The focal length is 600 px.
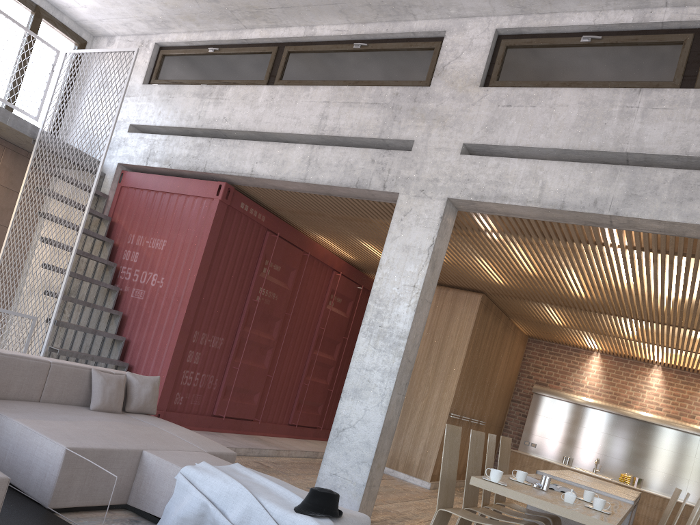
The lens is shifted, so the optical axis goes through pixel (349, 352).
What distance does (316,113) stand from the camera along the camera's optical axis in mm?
6704

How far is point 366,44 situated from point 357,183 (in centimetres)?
165

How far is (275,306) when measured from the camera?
8.69 metres

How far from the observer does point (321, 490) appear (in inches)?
144

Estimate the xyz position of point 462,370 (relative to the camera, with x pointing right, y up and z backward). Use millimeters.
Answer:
(1801, -289, -9601)

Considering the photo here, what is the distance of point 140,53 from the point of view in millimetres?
8313

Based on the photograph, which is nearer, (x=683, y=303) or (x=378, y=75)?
(x=378, y=75)

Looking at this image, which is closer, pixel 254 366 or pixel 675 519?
pixel 675 519

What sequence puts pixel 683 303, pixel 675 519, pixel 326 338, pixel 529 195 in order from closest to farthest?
1. pixel 675 519
2. pixel 529 195
3. pixel 683 303
4. pixel 326 338

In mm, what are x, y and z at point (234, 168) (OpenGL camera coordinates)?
(-1379, 2194, -7134)

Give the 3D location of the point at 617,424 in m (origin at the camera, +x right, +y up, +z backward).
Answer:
(5.16, -1.39, -11.57)

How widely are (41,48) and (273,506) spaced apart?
7.91 m

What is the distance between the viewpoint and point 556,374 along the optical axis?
41.5ft

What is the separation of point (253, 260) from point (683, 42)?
5315mm

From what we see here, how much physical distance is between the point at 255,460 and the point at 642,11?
20.3ft

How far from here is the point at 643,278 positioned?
659 centimetres

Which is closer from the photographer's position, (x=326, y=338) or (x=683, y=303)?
(x=683, y=303)

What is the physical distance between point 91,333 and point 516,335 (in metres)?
8.04

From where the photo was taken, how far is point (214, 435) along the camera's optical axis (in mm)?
7947

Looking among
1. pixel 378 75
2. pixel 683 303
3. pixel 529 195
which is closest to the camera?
pixel 529 195

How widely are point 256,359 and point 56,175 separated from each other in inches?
138

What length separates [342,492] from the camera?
576 cm

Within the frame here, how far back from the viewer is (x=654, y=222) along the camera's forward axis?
4954mm
